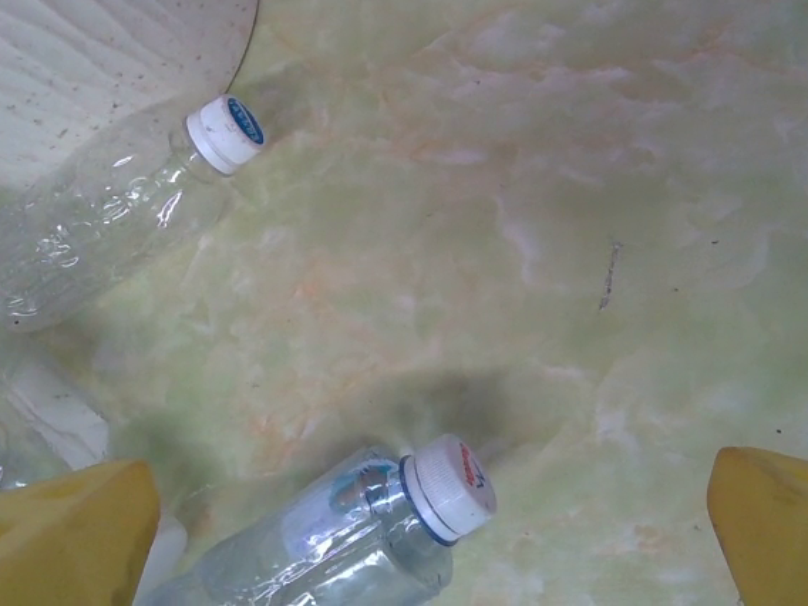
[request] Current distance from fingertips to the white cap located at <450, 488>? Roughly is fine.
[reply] About 9 cm straight-line.
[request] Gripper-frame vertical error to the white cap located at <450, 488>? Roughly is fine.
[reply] It's 7 cm down in the gripper's frame.
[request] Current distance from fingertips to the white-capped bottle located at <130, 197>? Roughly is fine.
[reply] About 21 cm straight-line.
